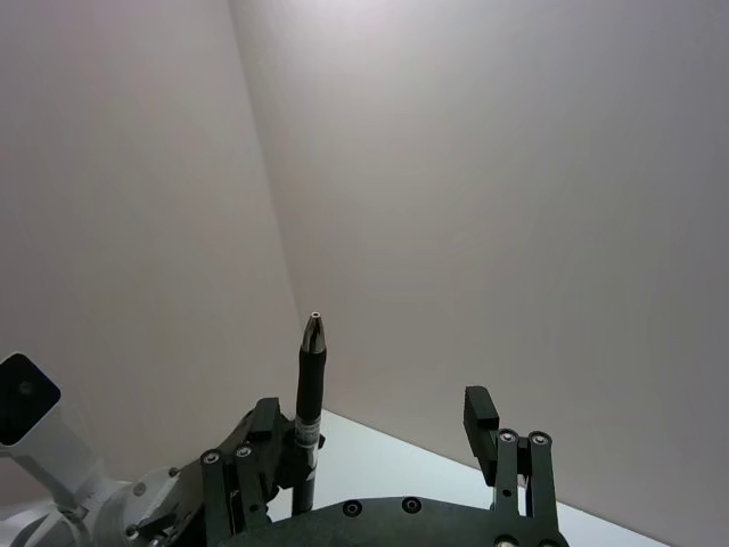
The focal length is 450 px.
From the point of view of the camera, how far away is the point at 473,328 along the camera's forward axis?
0.624m

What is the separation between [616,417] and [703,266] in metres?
0.196

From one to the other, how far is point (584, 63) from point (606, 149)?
8.4cm

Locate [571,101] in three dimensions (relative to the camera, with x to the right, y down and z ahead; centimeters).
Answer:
(20.5, -17.0, 43.9)

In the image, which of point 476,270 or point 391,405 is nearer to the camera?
point 476,270

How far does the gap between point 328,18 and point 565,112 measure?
0.409m

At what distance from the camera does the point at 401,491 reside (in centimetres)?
68.4

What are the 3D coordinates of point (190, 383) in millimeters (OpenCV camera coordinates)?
(-323, 205, 838)

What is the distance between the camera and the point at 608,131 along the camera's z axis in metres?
0.420

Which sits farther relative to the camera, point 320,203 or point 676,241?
point 320,203

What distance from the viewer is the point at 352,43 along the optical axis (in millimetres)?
651

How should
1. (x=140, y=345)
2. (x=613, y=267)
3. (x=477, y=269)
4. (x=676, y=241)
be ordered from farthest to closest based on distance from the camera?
(x=140, y=345) → (x=477, y=269) → (x=613, y=267) → (x=676, y=241)

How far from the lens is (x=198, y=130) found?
2.604ft

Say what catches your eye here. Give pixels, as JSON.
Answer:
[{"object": "pen", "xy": [311, 376]}]

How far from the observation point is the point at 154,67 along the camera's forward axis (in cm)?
73.4

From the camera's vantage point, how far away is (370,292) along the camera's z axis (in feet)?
2.570

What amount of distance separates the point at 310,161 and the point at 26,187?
1.419 ft

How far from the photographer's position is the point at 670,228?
1.322ft
